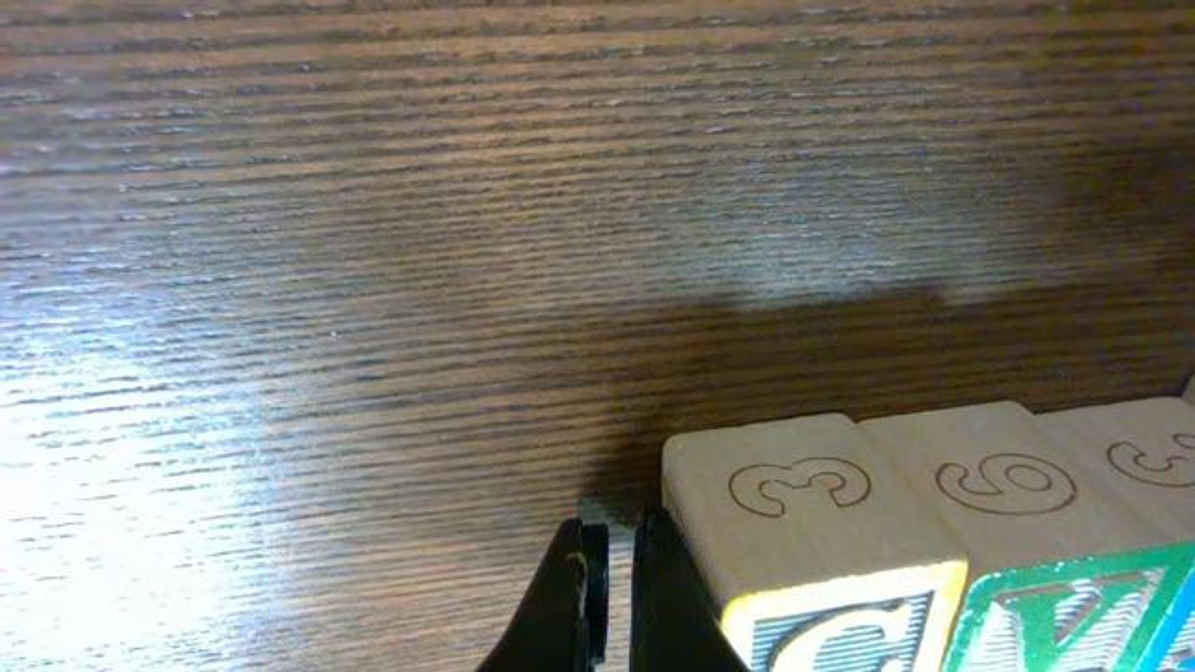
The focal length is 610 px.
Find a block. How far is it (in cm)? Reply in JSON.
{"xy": [831, 562], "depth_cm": 7.1}
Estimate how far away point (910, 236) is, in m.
0.083
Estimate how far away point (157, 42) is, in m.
0.062
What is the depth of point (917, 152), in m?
0.078
